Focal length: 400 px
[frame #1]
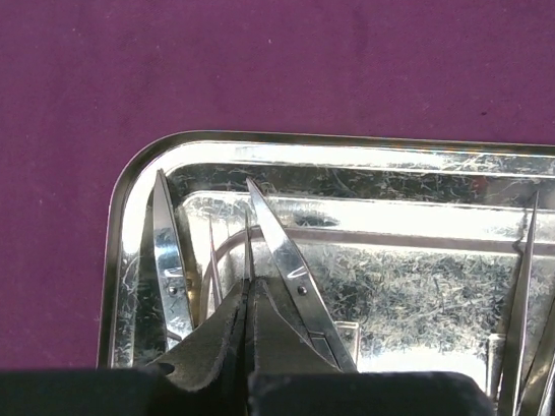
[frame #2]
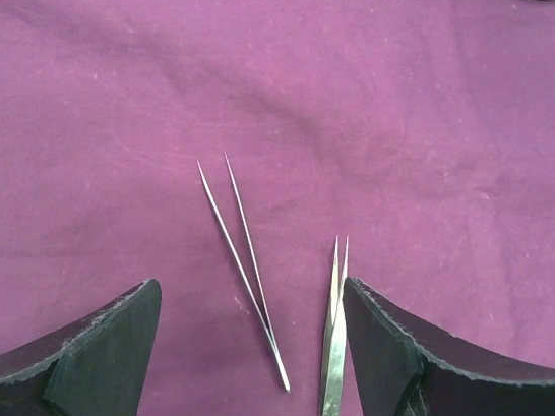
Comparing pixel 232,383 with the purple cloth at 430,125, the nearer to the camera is pixel 232,383.
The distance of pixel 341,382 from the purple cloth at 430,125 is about 0.166 metres.
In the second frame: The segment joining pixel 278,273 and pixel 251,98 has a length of 0.099 metres.
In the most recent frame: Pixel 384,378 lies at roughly 0.098 metres from the camera.
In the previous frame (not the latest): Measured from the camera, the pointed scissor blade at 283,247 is 0.155 metres away.
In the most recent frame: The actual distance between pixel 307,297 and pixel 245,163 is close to 0.082 metres.
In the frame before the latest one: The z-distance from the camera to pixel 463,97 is 0.158 metres.
